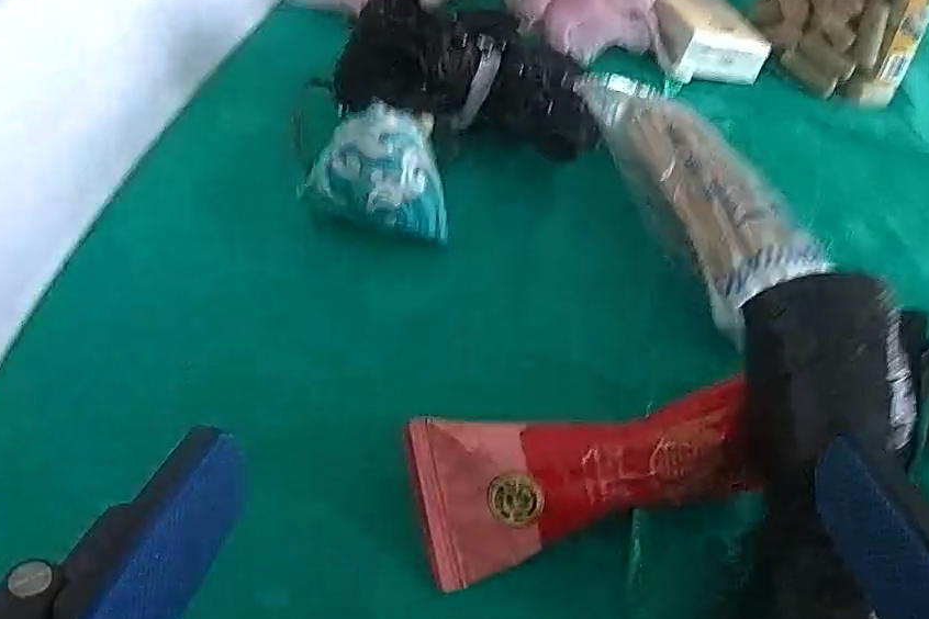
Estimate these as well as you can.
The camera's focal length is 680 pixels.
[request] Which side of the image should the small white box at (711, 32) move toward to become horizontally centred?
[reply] left
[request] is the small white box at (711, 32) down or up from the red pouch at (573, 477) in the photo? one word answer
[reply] up
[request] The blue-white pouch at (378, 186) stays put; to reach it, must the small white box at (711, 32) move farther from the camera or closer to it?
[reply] closer
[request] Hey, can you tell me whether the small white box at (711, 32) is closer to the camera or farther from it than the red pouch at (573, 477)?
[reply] farther
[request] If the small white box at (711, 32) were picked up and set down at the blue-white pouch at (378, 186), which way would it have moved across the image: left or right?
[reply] left
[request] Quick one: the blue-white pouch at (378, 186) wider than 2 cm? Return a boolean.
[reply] true
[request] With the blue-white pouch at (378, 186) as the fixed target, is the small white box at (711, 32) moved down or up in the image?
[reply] down
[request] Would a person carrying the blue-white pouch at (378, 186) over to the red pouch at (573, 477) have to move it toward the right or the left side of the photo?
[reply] right
